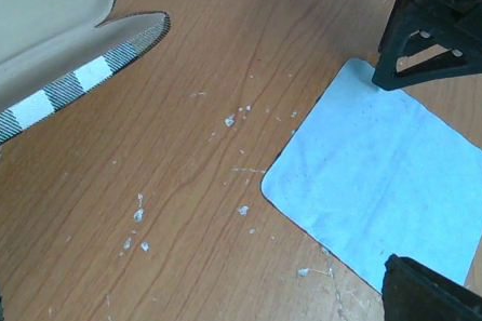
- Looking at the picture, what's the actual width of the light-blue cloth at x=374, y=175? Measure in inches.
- It measures about 5.3 inches.
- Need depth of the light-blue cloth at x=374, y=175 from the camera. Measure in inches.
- I'd say 10.7 inches.
